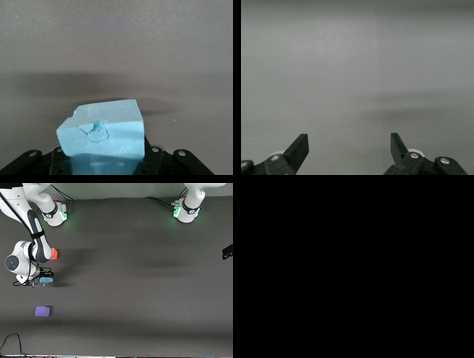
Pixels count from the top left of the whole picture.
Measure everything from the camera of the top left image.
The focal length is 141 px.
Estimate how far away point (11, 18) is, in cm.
15.6
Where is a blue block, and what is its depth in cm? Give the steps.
Location: (103, 127)
Endpoints: (59, 142), (144, 135)
Span in pixels = √((144 - 59)² + (142 - 135)²) = 85 px
Physical span ≈ 6.0 cm
Distance = focal length · physical span / span in pixels = 141 · 6.0 / 85 = 10.0 cm
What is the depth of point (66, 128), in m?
0.10
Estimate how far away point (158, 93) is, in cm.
18.3
